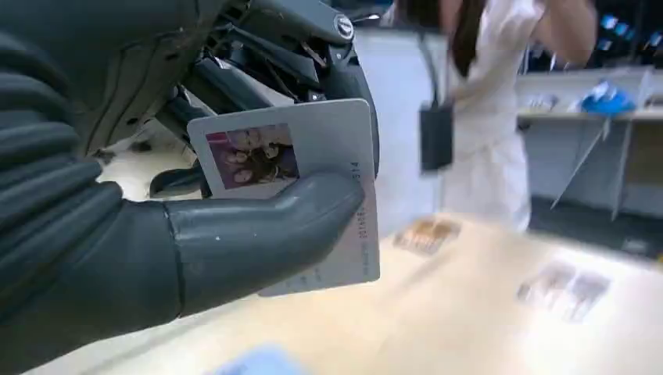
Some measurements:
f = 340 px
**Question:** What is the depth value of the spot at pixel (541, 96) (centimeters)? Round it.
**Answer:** 229 cm

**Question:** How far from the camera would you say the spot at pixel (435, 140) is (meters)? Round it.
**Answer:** 0.32 m

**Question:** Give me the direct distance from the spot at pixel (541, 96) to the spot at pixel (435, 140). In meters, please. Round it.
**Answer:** 2.43 m

